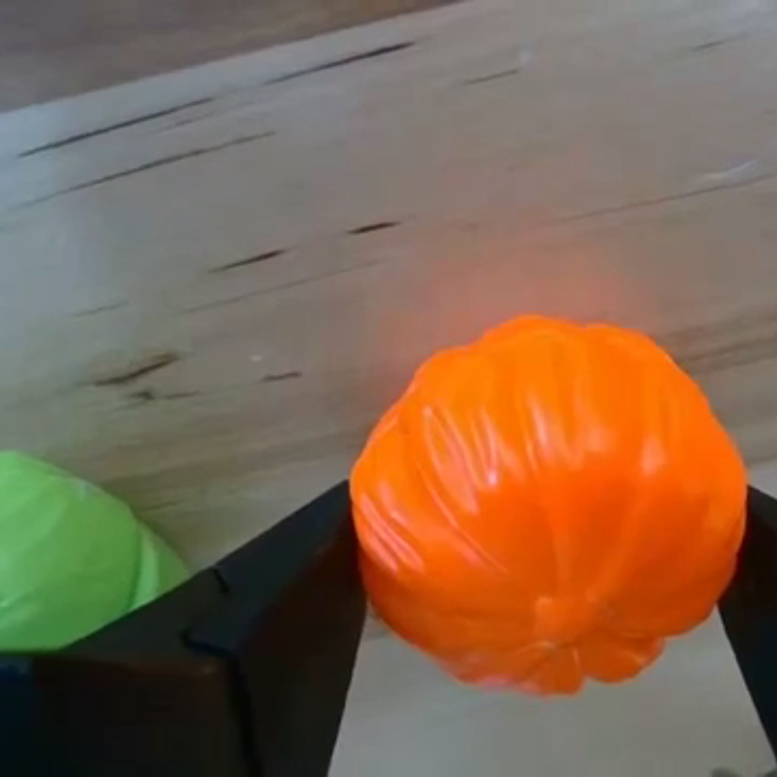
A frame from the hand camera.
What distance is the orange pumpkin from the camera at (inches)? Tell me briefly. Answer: Roughly 3.0 in.
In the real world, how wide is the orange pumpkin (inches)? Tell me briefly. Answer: About 1.9 in.
